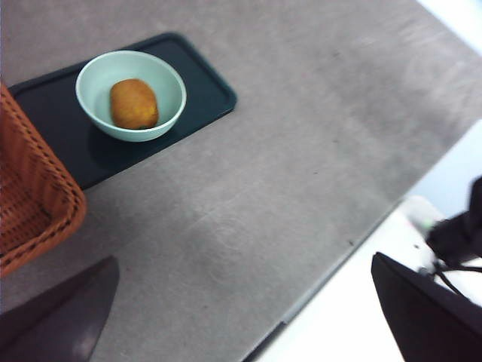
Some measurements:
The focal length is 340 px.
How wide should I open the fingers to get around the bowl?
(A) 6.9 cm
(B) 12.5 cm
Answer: (B) 12.5 cm
